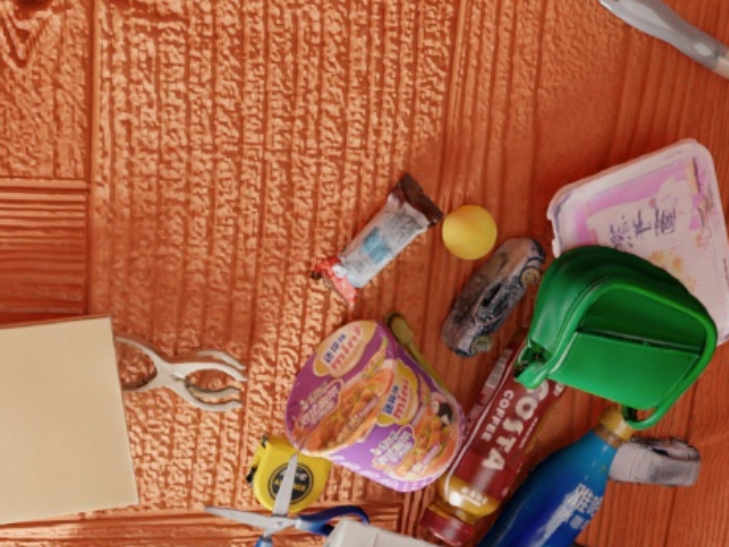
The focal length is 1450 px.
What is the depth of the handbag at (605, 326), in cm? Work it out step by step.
Opposite edges: (536, 294), (709, 362)
True size: about 13.8 cm
Size in the image = sqrt((709 - 536)^2 + (362 - 294)^2) = 186 px
Depth = focal length * true size / size in the image = 1450 * 13.8 / 186 = 107.6 cm
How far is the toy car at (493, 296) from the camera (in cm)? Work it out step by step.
Opposite edges: (532, 238), (451, 351)
True size: about 10.5 cm
Size in the image = sqrt((532 - 451)^2 + (351 - 238)^2) = 139 px
Depth = focal length * true size / size in the image = 1450 * 10.5 / 139 = 109.5 cm
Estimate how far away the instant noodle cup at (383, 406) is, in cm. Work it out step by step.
Opposite edges: (296, 373), (461, 440)
True size: about 13.2 cm
Size in the image = sqrt((461 - 296)^2 + (440 - 373)^2) = 178 px
Depth = focal length * true size / size in the image = 1450 * 13.2 / 178 = 107.5 cm
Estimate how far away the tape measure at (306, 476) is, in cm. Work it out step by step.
Opposite edges: (251, 461), (322, 495)
True size: about 6.0 cm
Size in the image = sqrt((322 - 251)^2 + (495 - 461)^2) = 79 px
Depth = focal length * true size / size in the image = 1450 * 6.0 / 79 = 110.1 cm
